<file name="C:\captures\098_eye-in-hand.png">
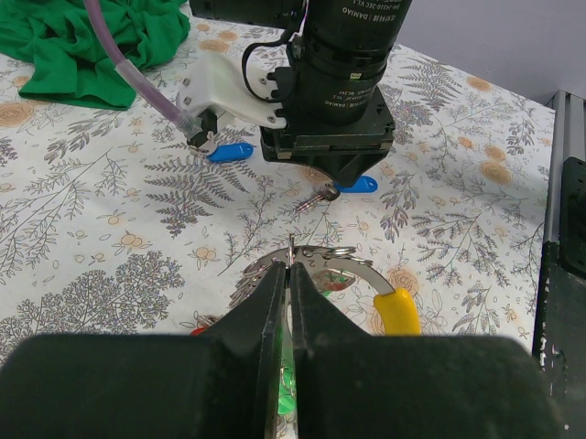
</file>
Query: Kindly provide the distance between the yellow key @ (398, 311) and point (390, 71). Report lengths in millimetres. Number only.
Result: 469
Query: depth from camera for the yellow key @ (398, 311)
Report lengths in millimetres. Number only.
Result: 163
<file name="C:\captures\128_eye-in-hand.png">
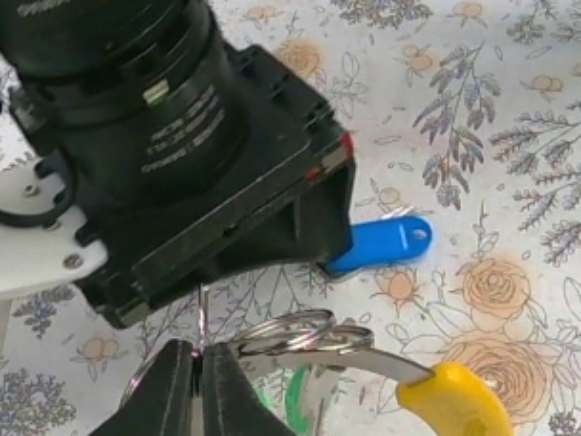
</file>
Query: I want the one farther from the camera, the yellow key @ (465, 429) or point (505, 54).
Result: point (505, 54)
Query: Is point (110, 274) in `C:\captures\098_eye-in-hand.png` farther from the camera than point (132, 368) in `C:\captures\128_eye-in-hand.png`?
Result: no
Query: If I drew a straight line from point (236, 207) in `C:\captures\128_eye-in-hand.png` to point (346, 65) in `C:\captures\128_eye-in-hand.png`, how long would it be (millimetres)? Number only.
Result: 199
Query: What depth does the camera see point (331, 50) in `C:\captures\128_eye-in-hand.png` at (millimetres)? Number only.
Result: 413
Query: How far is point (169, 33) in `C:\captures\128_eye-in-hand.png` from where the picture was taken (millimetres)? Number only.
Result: 191
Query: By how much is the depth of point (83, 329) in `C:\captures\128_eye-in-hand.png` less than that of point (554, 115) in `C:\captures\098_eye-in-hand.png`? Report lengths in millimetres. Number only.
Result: 216
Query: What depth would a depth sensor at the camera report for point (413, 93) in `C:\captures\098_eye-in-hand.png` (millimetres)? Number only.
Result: 505
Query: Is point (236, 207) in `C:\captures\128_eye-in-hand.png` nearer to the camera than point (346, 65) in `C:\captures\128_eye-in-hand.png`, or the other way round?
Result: point (236, 207) in `C:\captures\128_eye-in-hand.png`
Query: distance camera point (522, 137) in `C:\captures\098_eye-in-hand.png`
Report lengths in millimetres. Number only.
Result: 483
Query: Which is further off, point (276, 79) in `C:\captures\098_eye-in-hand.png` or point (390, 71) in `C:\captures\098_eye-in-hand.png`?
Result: point (390, 71) in `C:\captures\098_eye-in-hand.png`
